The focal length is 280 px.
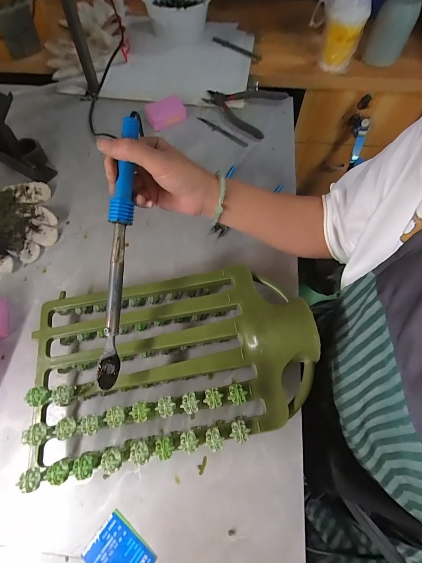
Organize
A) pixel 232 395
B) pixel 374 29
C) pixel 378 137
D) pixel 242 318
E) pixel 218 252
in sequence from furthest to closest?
pixel 378 137 → pixel 374 29 → pixel 218 252 → pixel 242 318 → pixel 232 395

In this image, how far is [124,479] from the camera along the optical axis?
32.1cm

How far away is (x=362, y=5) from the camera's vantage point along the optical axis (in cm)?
52.8

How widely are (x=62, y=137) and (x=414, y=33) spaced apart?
82.9 cm

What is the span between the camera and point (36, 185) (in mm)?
508

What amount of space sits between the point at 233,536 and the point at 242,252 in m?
0.35

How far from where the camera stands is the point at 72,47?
695 millimetres

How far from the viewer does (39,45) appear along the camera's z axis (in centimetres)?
71.8

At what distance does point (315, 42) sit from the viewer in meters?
0.63

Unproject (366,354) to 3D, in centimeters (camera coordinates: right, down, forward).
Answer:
(17.2, 8.1, 30.9)

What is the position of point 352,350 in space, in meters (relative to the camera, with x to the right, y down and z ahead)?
(0.164, 0.080, 0.324)

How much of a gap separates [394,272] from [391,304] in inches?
1.23

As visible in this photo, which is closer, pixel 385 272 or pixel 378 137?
pixel 385 272

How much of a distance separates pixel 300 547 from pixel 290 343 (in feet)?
0.68

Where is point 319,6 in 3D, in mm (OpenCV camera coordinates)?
(214, -544, 550)

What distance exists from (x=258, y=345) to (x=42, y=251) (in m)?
0.38

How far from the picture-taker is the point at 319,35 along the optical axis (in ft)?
2.04

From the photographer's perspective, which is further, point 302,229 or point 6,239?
point 6,239

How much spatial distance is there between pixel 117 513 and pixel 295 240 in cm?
38.9

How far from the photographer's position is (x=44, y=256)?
45.6cm

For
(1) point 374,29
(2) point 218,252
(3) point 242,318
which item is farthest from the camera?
(1) point 374,29

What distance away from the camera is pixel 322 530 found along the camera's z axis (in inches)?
16.59
